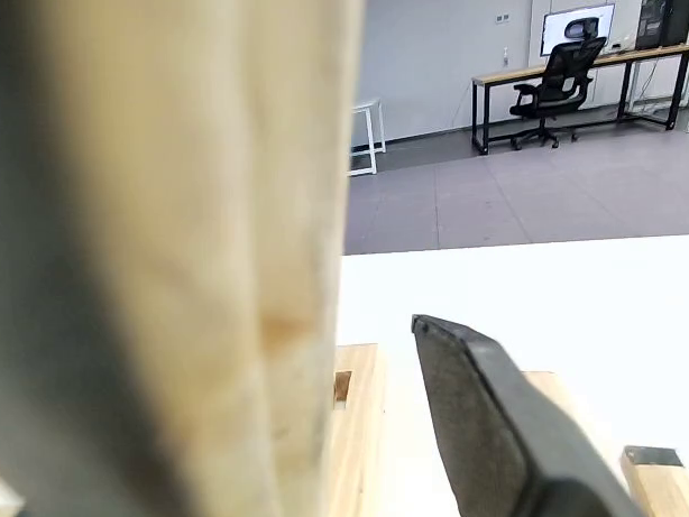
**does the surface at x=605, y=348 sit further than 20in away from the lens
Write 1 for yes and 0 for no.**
0

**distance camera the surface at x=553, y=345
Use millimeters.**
The depth is 253mm.

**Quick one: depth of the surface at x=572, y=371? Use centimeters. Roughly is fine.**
The surface at x=572, y=371 sits about 23cm away.

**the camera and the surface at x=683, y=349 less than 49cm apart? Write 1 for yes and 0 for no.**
1

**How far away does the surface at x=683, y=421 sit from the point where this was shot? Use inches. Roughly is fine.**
It's roughly 7in from the lens.

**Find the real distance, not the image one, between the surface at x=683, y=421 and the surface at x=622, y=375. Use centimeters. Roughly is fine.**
Roughly 4cm in a straight line.

